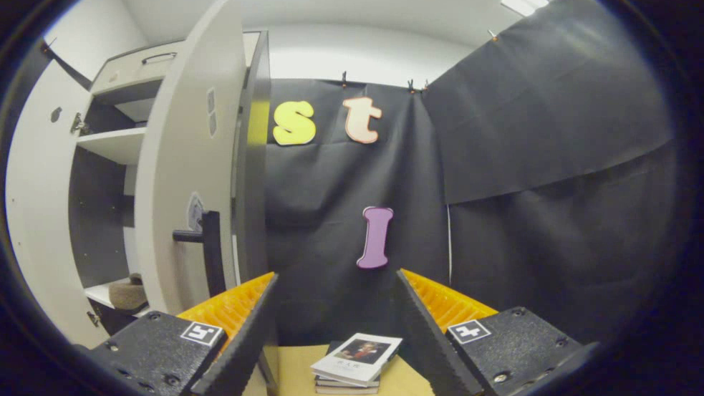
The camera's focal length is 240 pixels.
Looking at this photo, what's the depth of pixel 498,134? About 26.8in.
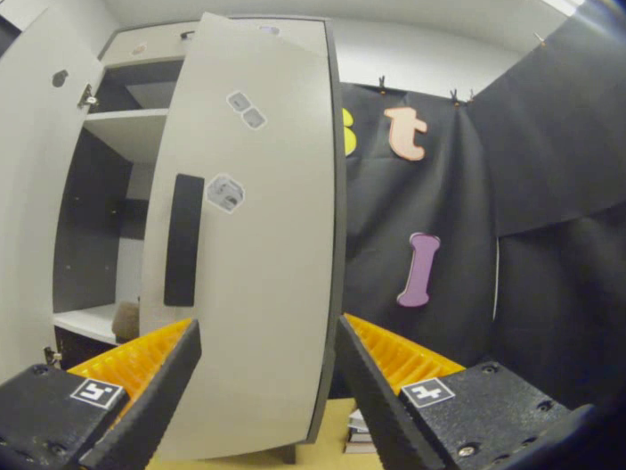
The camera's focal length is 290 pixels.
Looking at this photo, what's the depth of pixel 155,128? About 18.0in.
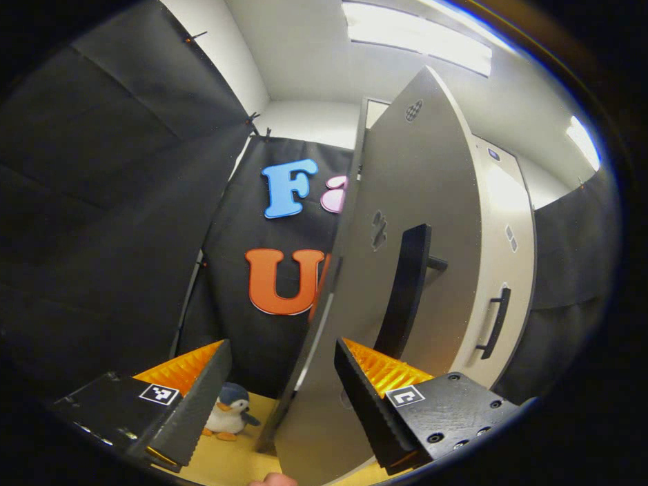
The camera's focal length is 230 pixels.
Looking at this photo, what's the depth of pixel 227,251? About 28.1in.
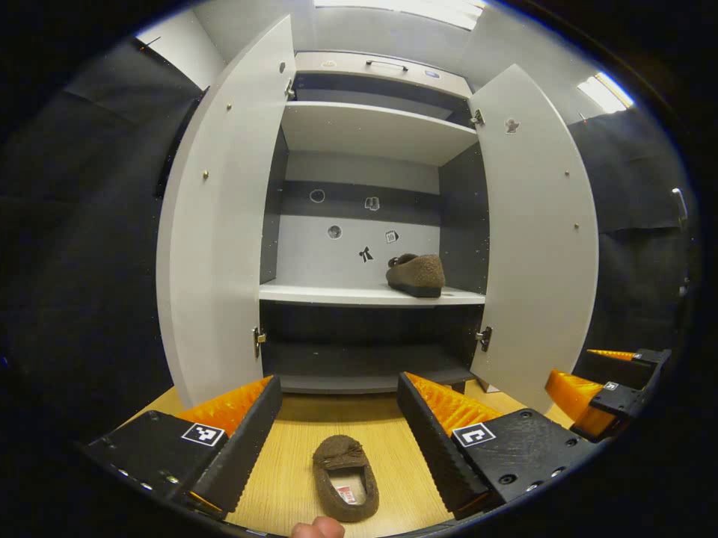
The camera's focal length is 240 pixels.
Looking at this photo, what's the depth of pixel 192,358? About 6.3in.
